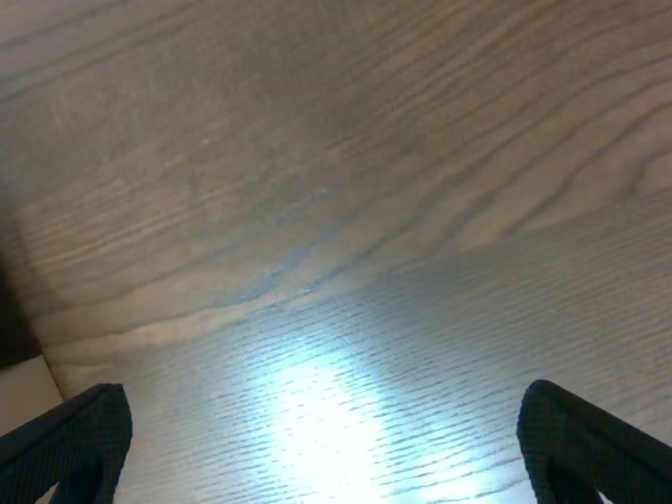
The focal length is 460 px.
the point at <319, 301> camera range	0.298 m.
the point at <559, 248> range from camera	0.275 m.
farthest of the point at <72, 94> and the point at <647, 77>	The point at <72, 94>.
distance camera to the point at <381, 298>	0.293 m.
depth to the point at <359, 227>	0.286 m.
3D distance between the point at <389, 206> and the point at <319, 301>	0.076 m.
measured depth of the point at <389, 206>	0.282 m.
